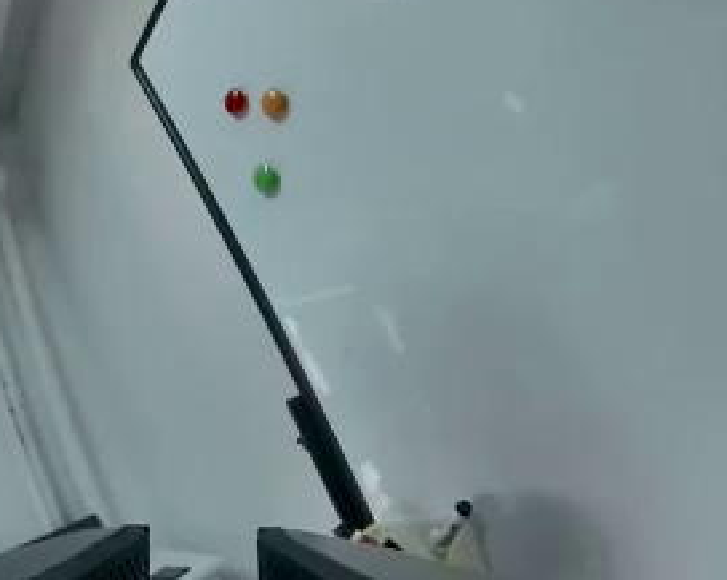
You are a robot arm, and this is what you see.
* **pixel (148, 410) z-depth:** 137 cm
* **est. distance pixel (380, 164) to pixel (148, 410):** 142 cm
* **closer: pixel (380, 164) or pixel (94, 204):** pixel (380, 164)
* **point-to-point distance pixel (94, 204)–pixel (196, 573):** 146 cm
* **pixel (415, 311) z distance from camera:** 38 cm
